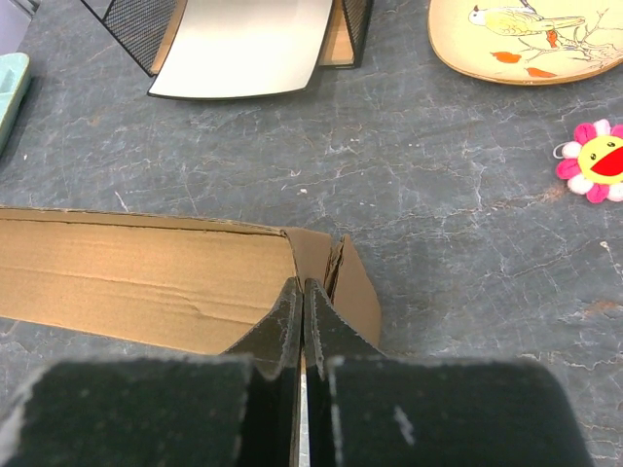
[request] Lateral offset direction of the flower toy at x=591, y=167 relative to the TCP: left or right?
[reply] right
[request] Could you work out how far sideways the hand has to go to line up with the cardboard at x=173, y=282, in cm?
[reply] left by 6.7 cm
[request] How far ahead along the tool axis is the cardboard at x=173, y=282 from the TCP, in cm?
[reply] 2.6 cm
[request] If we only count the gripper's forward direction, how far is the flower toy at x=591, y=167 from the fingertips, in cm?
[reply] 15.6 cm
